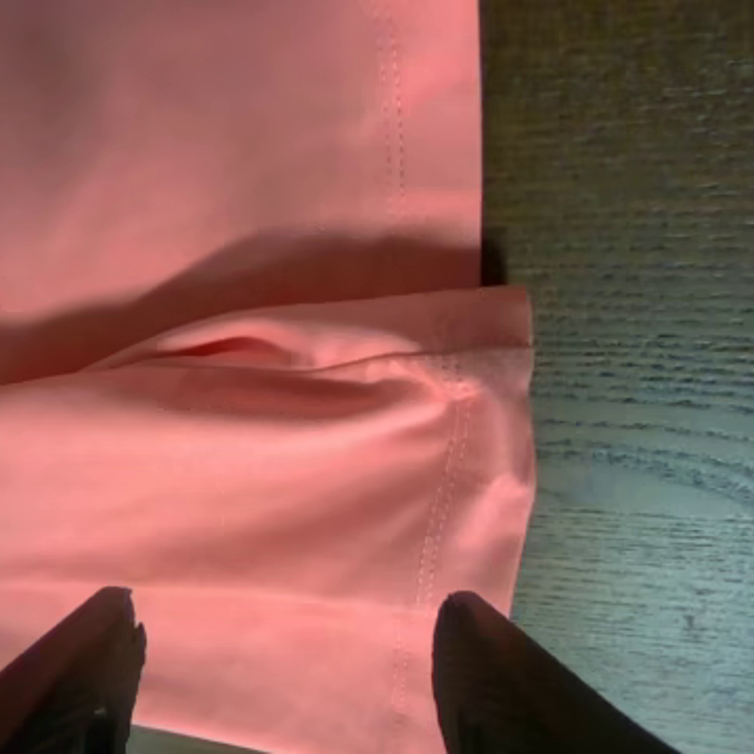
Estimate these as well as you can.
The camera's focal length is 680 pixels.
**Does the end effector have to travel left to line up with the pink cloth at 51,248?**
yep

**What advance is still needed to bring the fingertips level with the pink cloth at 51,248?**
8.2 cm

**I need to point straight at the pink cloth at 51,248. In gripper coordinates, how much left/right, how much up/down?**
5.4 cm to the left and 3.3 cm up

